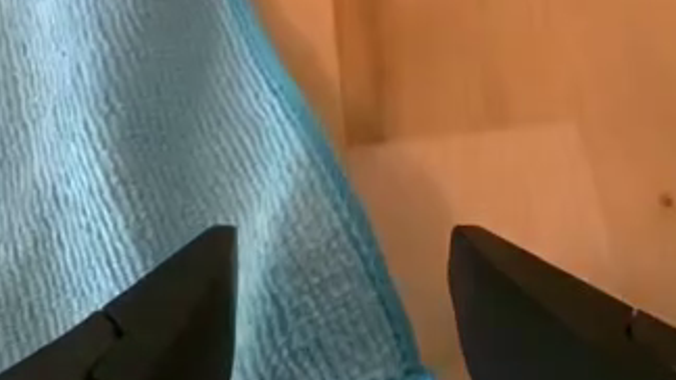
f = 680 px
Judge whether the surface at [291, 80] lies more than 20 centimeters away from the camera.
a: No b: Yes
a
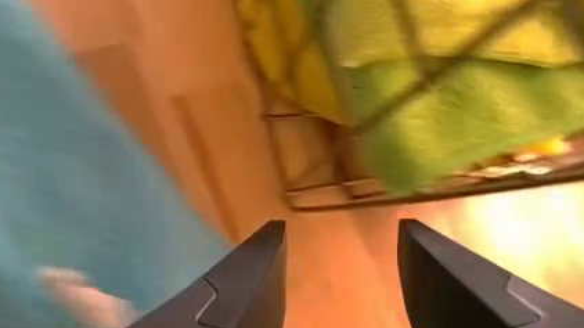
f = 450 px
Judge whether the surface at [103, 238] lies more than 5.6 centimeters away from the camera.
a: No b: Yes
b
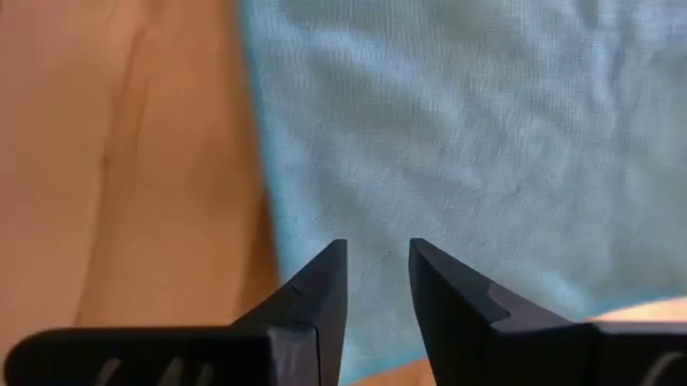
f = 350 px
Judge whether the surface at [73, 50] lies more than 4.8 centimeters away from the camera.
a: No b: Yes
b
